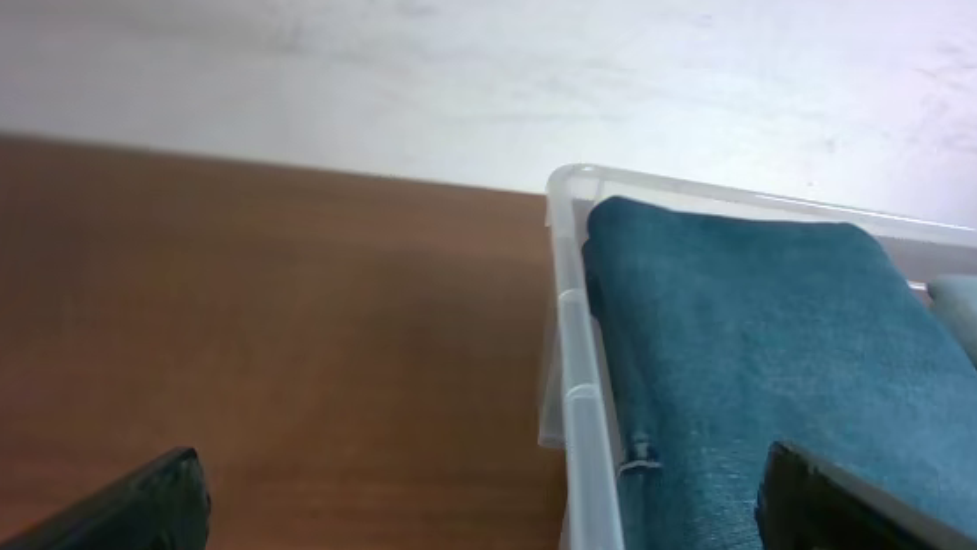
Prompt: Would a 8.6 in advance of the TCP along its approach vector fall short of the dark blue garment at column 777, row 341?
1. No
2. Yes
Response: 1

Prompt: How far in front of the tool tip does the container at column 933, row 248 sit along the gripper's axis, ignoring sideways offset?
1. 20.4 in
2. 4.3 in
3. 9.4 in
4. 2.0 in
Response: 3

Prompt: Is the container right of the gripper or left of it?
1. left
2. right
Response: 2

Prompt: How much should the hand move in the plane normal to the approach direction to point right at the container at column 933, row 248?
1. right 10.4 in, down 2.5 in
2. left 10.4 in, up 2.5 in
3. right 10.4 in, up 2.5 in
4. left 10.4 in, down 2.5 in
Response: 1

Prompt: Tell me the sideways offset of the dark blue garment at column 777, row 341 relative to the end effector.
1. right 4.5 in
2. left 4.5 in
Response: 1

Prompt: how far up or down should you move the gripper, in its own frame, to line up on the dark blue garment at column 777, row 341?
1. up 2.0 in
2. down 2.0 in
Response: 2

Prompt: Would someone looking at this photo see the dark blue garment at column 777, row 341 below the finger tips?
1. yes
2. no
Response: 2

